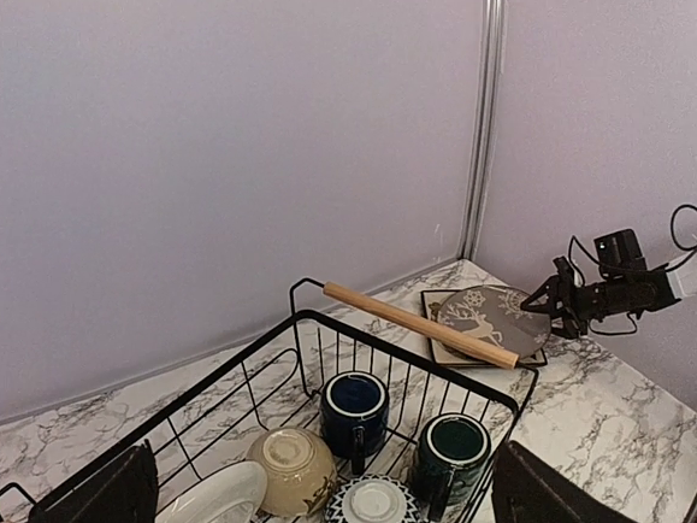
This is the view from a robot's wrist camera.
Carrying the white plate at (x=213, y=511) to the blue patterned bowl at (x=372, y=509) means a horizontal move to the right in the frame.
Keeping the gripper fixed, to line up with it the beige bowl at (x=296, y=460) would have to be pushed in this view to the right.
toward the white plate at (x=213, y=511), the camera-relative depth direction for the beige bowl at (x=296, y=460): closer
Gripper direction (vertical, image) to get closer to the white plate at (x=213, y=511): down.
